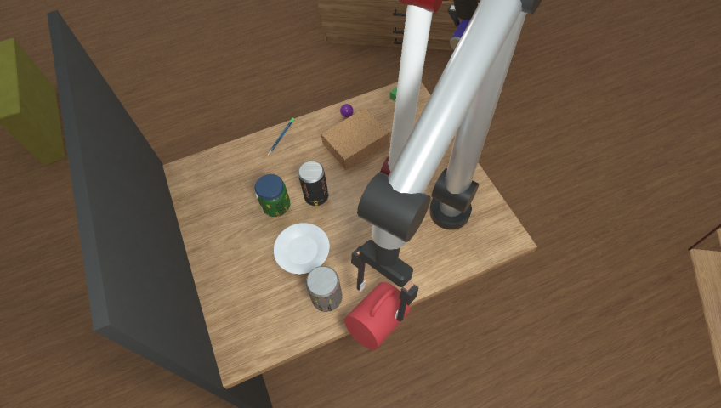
[INFO] depth reading for the box @ column 355, row 138: 1319 mm.
[INFO] depth reading for the can @ column 313, row 183: 1170 mm.
[INFO] depth reading for the surface at column 450, row 8: 1250 mm.
[INFO] depth reading for the mug @ column 375, row 316: 942 mm.
[INFO] depth reading for the plate @ column 301, row 248: 1204 mm.
